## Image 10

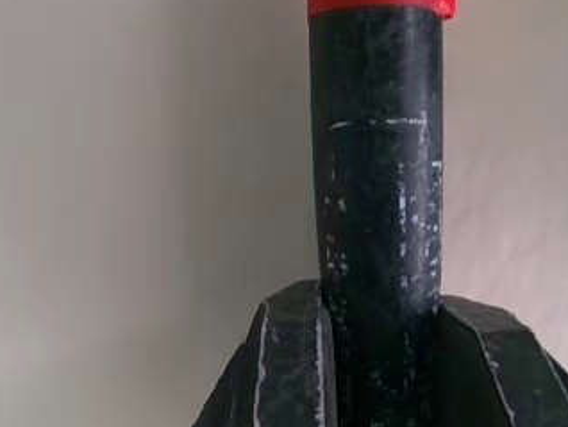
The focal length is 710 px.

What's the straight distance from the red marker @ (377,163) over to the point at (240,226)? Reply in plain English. The distance of the red marker @ (377,163) from the point at (240,226) is about 1.1 inches.
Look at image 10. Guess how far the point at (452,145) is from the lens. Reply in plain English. From the look of it, the point at (452,145) is 4.1 inches from the camera.
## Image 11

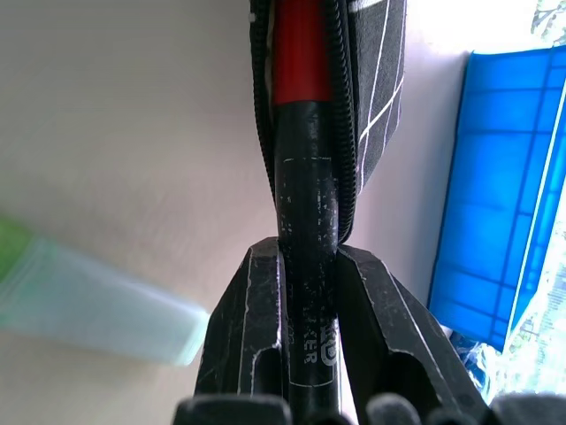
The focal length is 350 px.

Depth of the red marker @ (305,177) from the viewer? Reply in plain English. The range from the camera to the red marker @ (305,177) is 3.4 inches.
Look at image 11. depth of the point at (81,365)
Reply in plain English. The range from the camera to the point at (81,365) is 4.8 inches.
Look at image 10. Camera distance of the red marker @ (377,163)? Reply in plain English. The range from the camera to the red marker @ (377,163) is 3.4 inches.
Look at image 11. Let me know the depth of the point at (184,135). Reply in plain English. Measured from the camera, the point at (184,135) is 5.3 inches away.
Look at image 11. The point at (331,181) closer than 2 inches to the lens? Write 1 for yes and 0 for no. 0
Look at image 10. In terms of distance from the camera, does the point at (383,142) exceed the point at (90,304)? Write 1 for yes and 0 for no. 0
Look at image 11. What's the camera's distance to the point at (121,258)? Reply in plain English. From where the picture was taken, the point at (121,258) is about 5.0 inches away.
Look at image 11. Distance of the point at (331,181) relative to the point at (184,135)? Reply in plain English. Taking depth into account, the point at (184,135) and the point at (331,181) are 2.8 inches apart.
